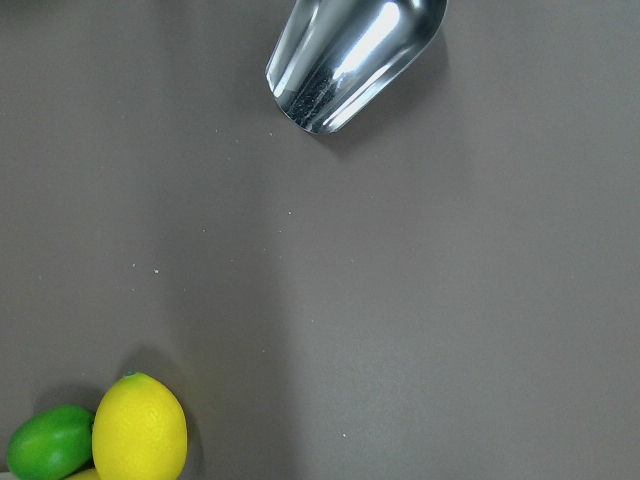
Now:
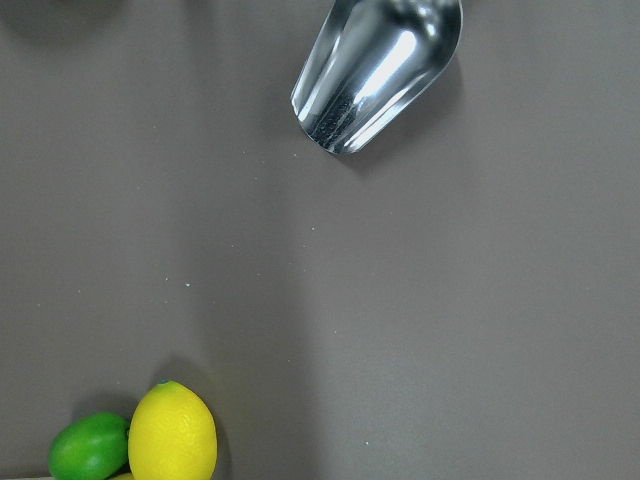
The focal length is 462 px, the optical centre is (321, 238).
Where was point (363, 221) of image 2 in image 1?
[342, 205]
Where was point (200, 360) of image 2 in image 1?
[170, 350]
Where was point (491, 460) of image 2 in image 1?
[470, 451]
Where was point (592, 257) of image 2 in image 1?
[577, 245]
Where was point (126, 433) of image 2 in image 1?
[91, 427]
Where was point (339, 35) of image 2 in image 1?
[317, 6]
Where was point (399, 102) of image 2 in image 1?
[381, 79]
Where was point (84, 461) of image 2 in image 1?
[45, 457]
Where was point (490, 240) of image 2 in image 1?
[474, 226]
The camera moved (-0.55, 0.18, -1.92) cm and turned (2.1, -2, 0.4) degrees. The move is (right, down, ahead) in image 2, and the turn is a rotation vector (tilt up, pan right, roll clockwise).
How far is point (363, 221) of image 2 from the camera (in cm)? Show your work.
In image 1: (342, 205)
Lens distortion: small
Corrected for the turn = (342, 205) rotated by (-2.1, 2, -0.4) degrees = (358, 222)
Parallax in x = 358 − 363 = -5 px, too small to triangulate
Estimated depth ≈ 38.4 cm
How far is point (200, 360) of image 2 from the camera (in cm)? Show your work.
In image 1: (170, 350)
Lens distortion: small
Corrected for the turn = (170, 350) rotated by (-2.1, 2, -0.4) degrees = (187, 368)
Parallax in x = 187 − 200 = -13 px
Pixels from centre = 187 − 321 = -134 px
Depth = (focal length × move right − pixels from centre × move ahead) / parallax = (462 × (-0.55) − (-134) × (-1.92)) / (-13) = (-254.1 − 257.28) / (-13) = -511.38 / (-13) = 39.3 cm
